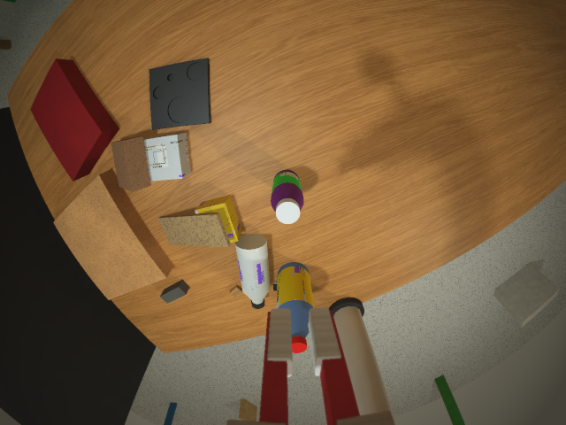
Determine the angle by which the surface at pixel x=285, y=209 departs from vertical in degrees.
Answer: 90°
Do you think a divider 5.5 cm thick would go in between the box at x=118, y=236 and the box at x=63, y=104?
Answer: No
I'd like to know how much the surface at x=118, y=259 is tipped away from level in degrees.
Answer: 0°
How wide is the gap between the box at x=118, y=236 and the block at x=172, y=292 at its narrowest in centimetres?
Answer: 4.0 cm
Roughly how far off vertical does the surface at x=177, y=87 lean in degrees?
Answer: 90°
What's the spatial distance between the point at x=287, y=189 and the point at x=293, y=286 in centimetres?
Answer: 19.2 cm
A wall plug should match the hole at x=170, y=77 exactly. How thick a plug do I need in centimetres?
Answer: 1.3 cm
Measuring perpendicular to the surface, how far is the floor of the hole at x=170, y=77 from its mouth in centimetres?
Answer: 0.7 cm
